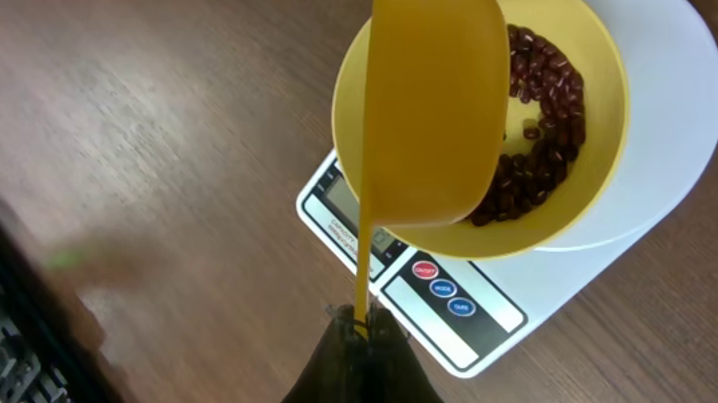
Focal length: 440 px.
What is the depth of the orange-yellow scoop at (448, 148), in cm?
9.8
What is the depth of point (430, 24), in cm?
9.4
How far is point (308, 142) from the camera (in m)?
0.30
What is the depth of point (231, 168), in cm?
31.8
